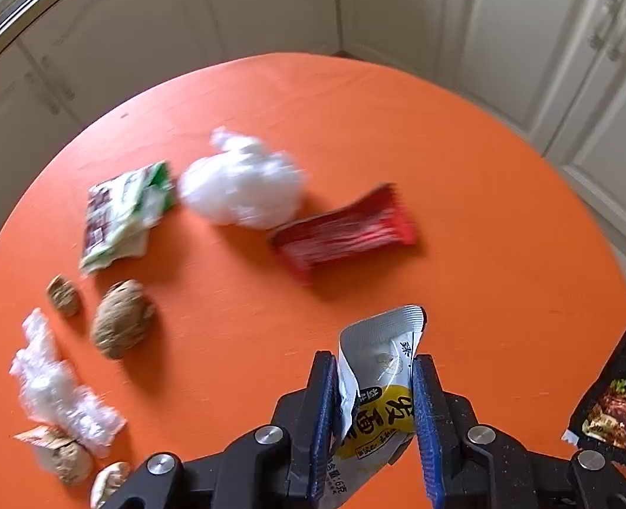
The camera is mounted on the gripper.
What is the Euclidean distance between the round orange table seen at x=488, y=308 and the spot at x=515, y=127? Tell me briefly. Just about 35.7 inches.
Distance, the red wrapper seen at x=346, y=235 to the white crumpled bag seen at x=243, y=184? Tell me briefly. Estimated: 2.3 inches.
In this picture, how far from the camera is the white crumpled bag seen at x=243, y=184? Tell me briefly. It's about 6.8 inches away.
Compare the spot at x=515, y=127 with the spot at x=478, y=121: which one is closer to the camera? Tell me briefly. I'd say the spot at x=478, y=121.
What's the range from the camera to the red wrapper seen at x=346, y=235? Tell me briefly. Approximately 7.5 inches.
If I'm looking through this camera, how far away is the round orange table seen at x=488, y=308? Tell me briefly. That's 6.6 inches.
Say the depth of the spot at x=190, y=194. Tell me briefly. About 7.5 inches.
